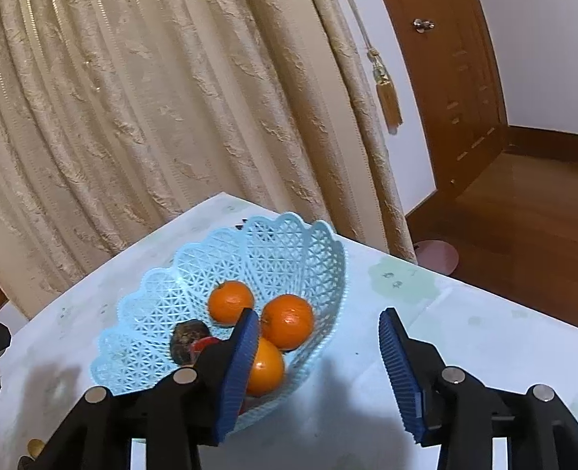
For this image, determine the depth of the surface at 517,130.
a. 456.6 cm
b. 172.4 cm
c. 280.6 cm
b. 172.4 cm
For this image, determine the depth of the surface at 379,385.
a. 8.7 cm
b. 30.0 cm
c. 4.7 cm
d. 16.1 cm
d. 16.1 cm
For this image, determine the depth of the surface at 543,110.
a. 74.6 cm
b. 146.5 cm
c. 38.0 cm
b. 146.5 cm
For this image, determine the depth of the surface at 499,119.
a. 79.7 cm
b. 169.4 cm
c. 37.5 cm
b. 169.4 cm
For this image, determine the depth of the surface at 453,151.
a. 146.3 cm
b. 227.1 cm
a. 146.3 cm
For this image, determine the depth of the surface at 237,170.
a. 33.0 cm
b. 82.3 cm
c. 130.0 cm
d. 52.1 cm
b. 82.3 cm
